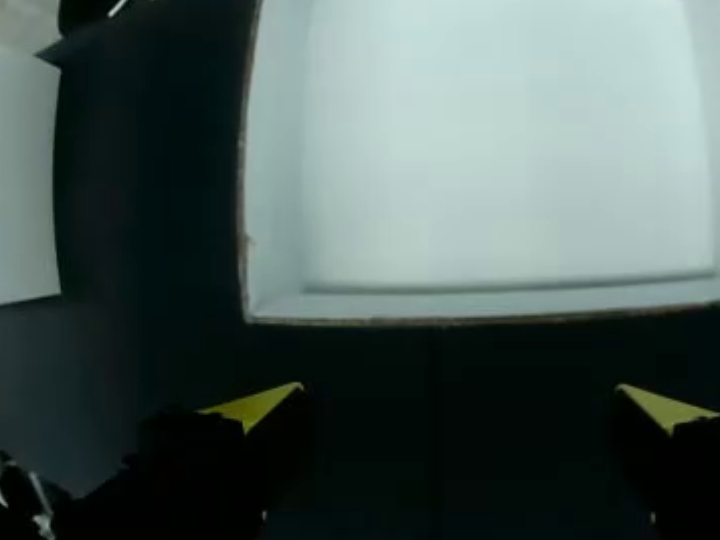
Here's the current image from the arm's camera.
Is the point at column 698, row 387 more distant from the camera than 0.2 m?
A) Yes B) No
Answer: A
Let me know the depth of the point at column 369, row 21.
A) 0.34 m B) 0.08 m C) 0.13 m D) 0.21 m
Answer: A
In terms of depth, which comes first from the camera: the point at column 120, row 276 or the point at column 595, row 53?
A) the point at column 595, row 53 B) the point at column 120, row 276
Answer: A
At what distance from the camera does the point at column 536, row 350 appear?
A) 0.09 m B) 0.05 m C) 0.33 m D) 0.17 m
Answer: C
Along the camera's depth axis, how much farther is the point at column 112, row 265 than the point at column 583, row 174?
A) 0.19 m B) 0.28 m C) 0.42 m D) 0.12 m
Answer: D
